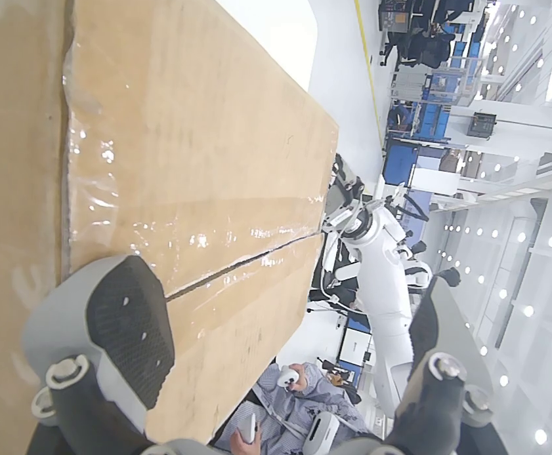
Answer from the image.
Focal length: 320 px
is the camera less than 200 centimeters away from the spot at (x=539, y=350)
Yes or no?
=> No
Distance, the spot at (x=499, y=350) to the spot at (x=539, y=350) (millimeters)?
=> About 1105 millimeters
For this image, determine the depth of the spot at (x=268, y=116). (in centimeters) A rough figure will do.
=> About 18 centimeters
